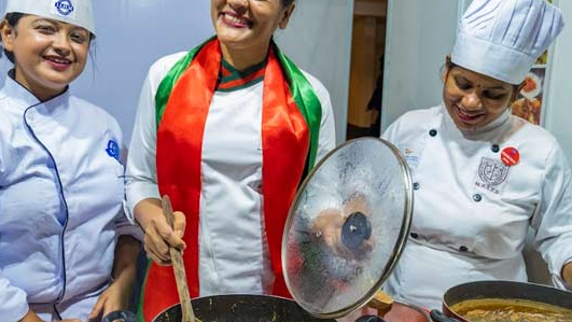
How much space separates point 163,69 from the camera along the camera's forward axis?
5.64 feet

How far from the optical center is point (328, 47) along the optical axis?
13.7 ft

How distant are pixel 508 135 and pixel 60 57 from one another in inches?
54.2

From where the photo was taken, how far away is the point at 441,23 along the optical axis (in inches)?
132

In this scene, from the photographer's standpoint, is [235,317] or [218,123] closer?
[235,317]

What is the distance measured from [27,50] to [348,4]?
2.84 metres

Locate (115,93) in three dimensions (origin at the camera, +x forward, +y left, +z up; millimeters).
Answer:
(3215, 910, 363)

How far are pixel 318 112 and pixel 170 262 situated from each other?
0.62 metres

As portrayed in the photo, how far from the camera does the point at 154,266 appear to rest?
1.77m

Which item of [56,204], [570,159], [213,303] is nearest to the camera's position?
[213,303]

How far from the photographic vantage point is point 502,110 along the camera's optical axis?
1827mm

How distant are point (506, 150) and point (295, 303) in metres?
0.99

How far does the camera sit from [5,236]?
159 centimetres

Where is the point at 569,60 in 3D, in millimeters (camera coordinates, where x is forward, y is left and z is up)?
(2156, -1045, 369)

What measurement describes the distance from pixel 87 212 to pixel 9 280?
0.89ft

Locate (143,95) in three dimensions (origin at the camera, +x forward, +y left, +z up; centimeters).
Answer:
(174, 41, 19)

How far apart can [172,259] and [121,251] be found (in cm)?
69

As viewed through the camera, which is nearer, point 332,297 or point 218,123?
point 332,297

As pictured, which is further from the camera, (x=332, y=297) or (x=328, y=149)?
(x=328, y=149)

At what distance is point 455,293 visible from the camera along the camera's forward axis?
4.23ft

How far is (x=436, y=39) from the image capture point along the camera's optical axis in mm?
3412

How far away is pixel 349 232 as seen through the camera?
39.2 inches

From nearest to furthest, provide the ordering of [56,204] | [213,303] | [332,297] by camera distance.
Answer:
1. [332,297]
2. [213,303]
3. [56,204]
